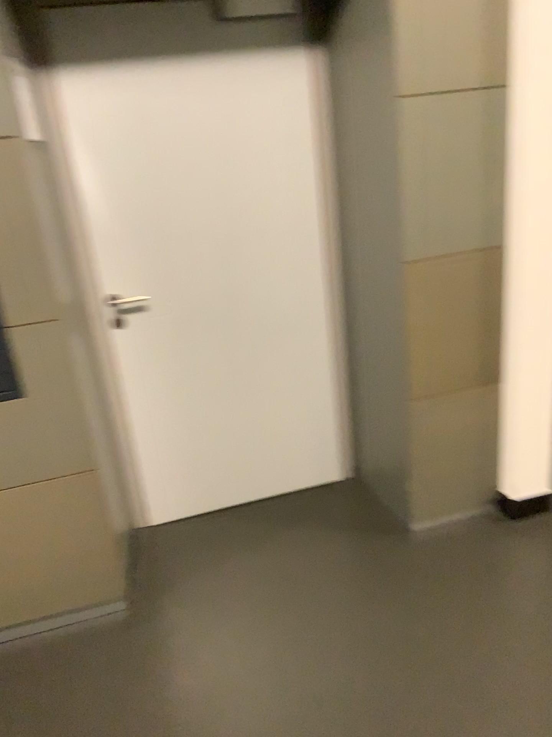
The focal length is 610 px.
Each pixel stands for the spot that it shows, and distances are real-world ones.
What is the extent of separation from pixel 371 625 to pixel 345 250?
1378 mm

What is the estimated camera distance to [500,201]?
199 centimetres

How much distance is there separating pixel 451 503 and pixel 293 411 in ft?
2.48

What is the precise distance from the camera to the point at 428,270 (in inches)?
82.4

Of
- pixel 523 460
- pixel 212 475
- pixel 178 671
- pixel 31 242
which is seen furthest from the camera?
pixel 212 475

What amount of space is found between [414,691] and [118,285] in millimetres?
1667

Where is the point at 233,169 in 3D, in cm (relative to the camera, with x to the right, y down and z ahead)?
(-16, -71, 229)

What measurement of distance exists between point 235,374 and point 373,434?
2.04 ft

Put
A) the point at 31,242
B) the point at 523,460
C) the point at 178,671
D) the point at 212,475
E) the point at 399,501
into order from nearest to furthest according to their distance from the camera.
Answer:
the point at 178,671 < the point at 31,242 < the point at 523,460 < the point at 399,501 < the point at 212,475

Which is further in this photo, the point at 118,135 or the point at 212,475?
the point at 212,475

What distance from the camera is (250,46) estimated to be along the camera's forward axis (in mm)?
2156

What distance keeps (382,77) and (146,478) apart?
180cm

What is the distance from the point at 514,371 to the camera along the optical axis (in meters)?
2.12

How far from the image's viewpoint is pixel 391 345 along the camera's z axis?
2.18 meters

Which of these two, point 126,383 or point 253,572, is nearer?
point 253,572

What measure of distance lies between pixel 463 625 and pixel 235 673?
2.42ft

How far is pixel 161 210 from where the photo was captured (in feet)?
7.45

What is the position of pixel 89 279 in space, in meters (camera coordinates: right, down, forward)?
(-0.63, -0.28, 2.08)

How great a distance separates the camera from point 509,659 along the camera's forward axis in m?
1.85

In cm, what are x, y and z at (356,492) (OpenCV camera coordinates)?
(36, 58, 271)

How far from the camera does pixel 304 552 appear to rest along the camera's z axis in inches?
93.1

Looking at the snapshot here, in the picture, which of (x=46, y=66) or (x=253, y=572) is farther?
(x=253, y=572)

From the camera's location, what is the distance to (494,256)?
2.05m
